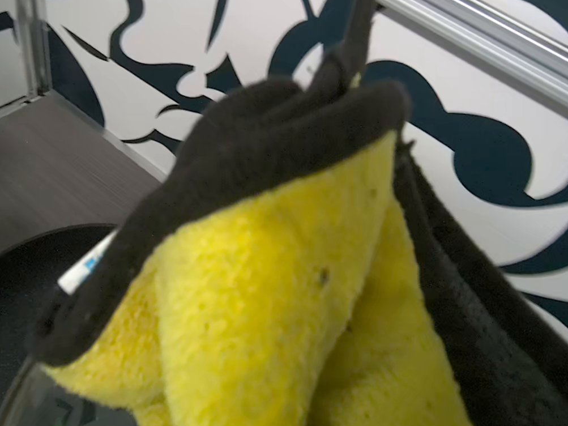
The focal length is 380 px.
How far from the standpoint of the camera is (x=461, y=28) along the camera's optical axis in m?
0.31

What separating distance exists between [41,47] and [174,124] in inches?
10.63

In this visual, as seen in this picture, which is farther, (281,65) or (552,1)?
(281,65)

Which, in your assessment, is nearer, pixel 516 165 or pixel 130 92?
pixel 516 165

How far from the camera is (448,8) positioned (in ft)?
1.01

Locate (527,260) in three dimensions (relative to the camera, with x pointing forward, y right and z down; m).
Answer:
(0.442, 0.260, 0.045)

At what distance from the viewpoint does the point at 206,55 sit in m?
0.46

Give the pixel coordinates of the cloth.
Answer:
(257, 297)

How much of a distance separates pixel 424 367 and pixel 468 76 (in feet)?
1.16

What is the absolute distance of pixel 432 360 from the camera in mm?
72

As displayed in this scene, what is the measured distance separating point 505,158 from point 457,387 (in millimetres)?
375

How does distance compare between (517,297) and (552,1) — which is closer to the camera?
(517,297)

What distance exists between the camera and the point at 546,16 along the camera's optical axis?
306 mm

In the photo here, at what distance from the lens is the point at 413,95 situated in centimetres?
38.9

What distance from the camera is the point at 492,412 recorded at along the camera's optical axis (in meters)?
0.07

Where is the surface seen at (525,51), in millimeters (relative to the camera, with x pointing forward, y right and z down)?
(302, 187, -119)

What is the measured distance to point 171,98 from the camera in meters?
0.53

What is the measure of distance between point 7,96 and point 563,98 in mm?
757
